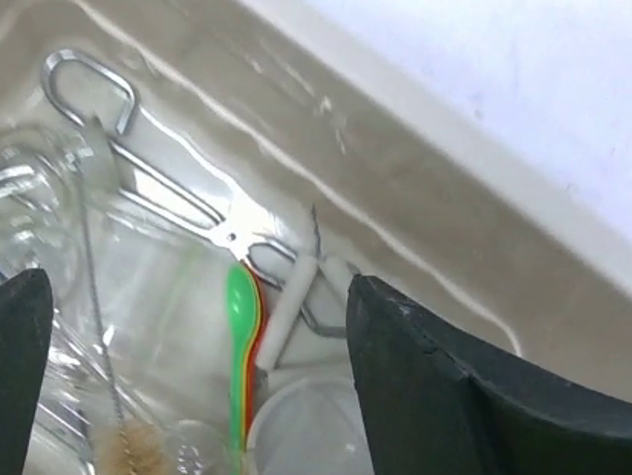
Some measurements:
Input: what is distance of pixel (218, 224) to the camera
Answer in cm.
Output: about 30.8 cm
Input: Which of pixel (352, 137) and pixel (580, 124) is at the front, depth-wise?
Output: pixel (352, 137)
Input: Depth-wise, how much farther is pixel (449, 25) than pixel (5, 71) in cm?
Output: about 4.3 cm
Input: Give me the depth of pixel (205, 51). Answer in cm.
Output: about 22.7 cm
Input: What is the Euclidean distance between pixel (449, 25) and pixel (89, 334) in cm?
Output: about 22.5 cm
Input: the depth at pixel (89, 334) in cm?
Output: about 29.9 cm
